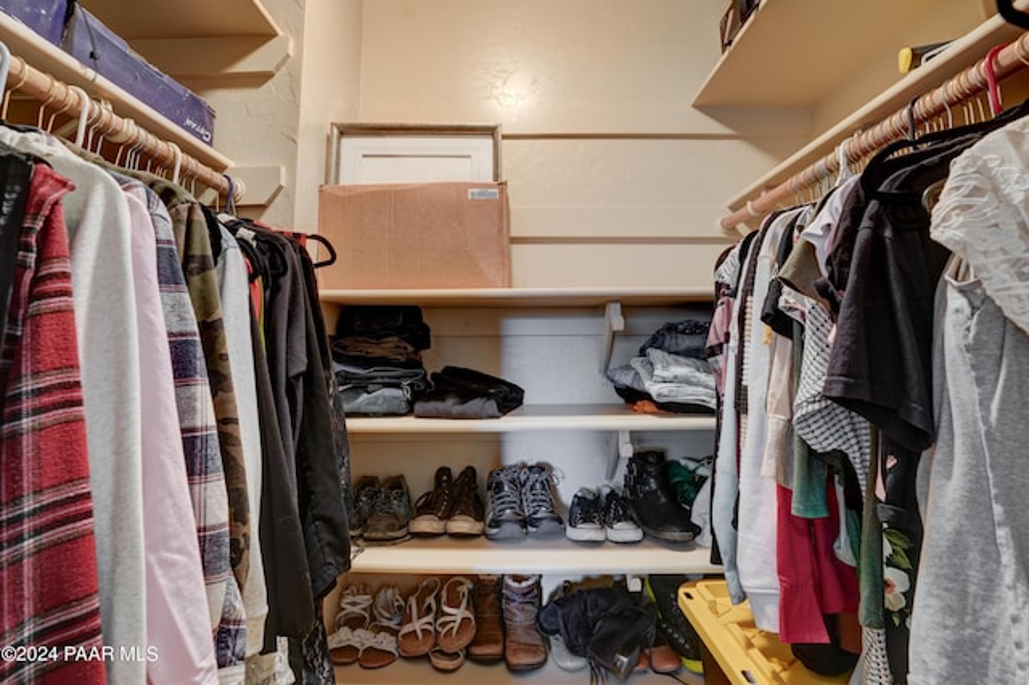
The folded black clothing at 468,394 is at a depth of 1.55 m.
The distance from the black boot at 655,499 to the brown cardboard box at 417,235 is 1.05 m.
The camera's distance to the sneaker at 674,618 comes out to 1.55 m.
The segment joining the sneaker at 674,618 and point 978,473 has a length of 1.06 m.
Of the brown cardboard box at 417,235 and point 18,385, the one nearer the lens is point 18,385.
From the viewpoint of this photo, the black boot at 655,499 is 1.57 m away.
